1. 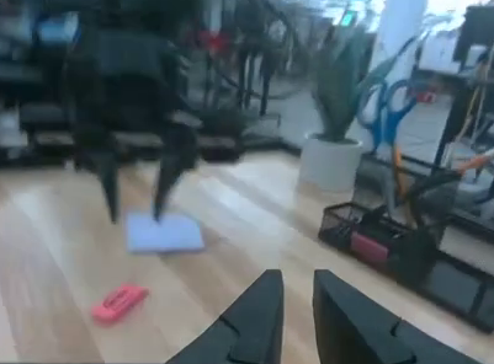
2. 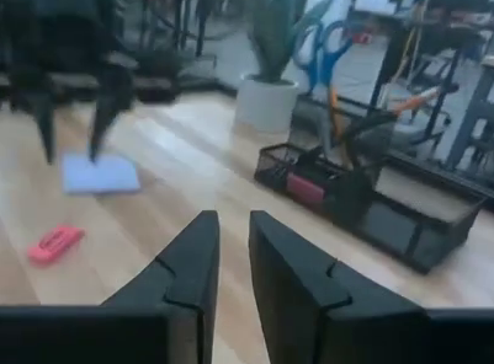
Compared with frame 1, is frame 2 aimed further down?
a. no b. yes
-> b. yes
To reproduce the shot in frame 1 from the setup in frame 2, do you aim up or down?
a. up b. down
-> a. up
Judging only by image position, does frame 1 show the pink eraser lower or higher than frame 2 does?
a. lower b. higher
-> a. lower
